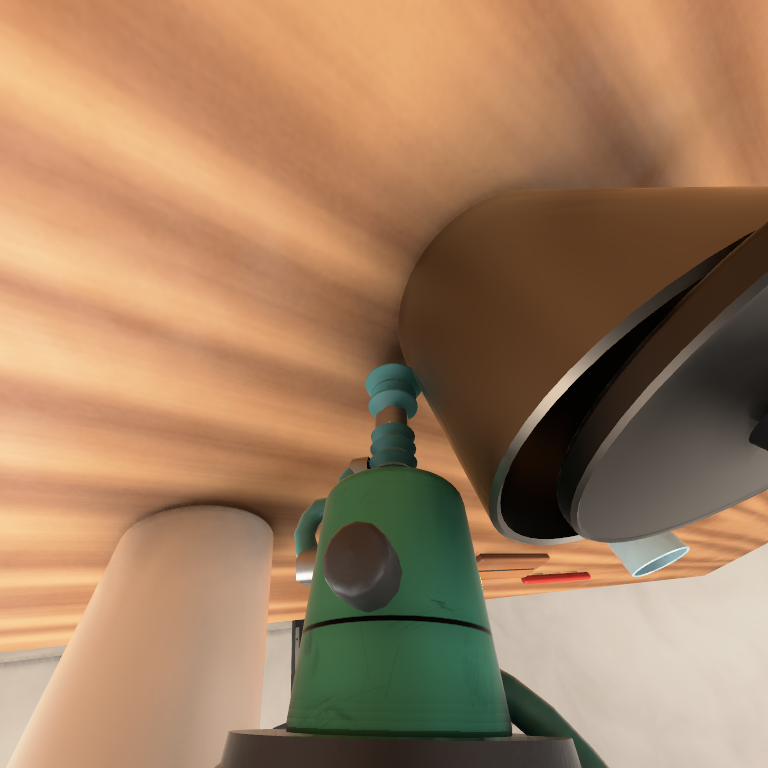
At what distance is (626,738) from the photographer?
1.664 metres

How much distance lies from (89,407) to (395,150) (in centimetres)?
15.5

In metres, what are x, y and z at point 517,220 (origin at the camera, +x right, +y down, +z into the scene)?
(0.036, -0.044, 0.076)

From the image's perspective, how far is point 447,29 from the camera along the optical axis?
79mm

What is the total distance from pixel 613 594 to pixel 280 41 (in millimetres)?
2833

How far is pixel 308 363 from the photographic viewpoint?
0.129 m

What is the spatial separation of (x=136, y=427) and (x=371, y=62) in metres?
0.162

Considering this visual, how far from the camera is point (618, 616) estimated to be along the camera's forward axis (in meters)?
1.835

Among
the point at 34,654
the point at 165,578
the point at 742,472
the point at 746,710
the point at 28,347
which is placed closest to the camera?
the point at 742,472

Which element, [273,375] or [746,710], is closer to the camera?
[273,375]

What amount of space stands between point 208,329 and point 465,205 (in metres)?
0.110

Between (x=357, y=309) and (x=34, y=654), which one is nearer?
(x=357, y=309)

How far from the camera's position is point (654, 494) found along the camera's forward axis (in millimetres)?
68

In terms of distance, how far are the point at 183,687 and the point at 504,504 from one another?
14.0 centimetres

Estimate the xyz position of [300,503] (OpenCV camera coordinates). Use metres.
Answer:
(-0.056, 0.080, 0.187)

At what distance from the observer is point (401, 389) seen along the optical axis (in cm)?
11.2

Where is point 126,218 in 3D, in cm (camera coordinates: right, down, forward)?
(-7.9, -5.1, 8.6)

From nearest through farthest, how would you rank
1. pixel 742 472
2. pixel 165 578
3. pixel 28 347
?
pixel 742 472
pixel 28 347
pixel 165 578

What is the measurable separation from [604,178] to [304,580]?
0.177 m

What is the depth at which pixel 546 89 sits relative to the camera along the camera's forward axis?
9.2 cm

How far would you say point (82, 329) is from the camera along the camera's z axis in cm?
10.0

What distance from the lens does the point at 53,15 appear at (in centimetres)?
6.3

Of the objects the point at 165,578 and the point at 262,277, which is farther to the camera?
the point at 165,578
